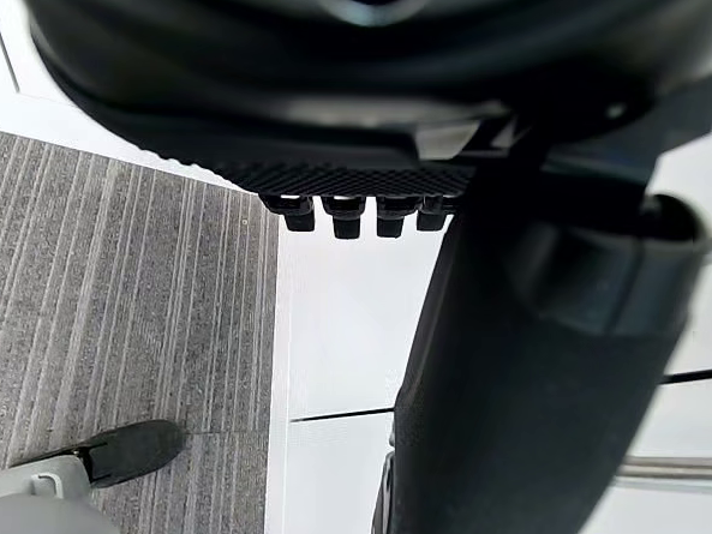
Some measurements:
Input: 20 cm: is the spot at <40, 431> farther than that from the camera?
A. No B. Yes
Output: B.
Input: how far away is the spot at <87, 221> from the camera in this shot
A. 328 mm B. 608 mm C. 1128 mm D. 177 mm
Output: B.
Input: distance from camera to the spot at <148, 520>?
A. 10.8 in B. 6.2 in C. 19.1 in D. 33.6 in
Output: C.
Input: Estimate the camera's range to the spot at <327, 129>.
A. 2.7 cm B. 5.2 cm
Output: B.
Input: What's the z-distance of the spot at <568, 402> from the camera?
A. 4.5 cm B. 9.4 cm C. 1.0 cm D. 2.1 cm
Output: A.
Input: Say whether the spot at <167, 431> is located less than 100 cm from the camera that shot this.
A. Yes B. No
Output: A.
